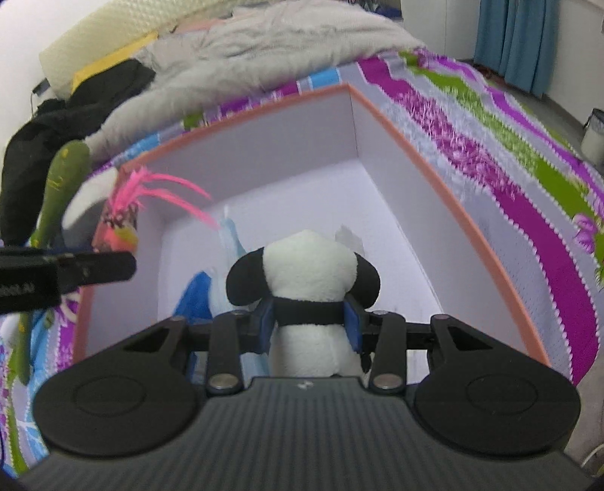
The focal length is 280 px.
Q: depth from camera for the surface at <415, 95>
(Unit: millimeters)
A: 458mm
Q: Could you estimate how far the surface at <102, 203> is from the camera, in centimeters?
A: 30.2cm
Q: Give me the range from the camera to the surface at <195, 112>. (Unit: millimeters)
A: 510mm
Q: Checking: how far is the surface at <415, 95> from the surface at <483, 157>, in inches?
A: 7.9in
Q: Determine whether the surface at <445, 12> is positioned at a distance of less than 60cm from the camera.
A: no
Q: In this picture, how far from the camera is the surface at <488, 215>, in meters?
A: 0.279m
